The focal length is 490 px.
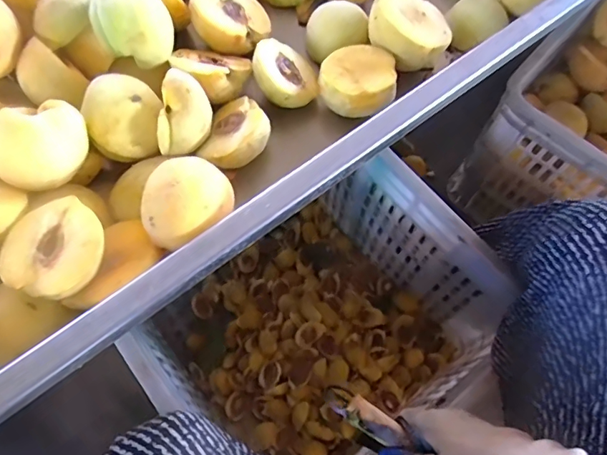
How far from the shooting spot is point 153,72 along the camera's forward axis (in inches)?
15.77

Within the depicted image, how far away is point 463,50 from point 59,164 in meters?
0.368

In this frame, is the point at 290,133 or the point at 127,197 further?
the point at 290,133

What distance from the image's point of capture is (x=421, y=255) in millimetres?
614

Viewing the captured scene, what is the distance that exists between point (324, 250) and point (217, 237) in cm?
46.7

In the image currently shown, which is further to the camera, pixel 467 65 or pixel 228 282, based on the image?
pixel 228 282

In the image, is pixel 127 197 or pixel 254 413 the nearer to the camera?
pixel 127 197

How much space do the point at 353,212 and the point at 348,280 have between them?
0.357 ft

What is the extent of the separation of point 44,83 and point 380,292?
20.49 inches

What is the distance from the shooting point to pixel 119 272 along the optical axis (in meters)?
0.332

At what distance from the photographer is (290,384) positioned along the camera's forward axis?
2.151ft

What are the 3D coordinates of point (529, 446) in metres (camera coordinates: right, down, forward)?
(0.154, 0.150, 0.341)

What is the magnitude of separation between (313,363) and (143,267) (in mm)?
384

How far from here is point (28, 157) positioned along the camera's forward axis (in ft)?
1.051

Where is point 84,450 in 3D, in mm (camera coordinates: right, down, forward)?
(-295, 299, 668)

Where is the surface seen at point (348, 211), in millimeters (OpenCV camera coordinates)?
(66, -24, 717)

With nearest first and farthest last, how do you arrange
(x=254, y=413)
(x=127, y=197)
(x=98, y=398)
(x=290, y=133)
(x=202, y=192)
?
(x=202, y=192) < (x=127, y=197) < (x=290, y=133) < (x=254, y=413) < (x=98, y=398)

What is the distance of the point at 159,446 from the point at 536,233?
1.130 ft

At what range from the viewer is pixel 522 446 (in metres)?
0.342

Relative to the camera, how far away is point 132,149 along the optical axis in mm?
365

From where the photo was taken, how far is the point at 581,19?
0.666 meters

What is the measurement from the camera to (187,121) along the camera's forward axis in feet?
1.182

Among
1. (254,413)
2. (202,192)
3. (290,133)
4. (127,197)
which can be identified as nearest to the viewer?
(202,192)
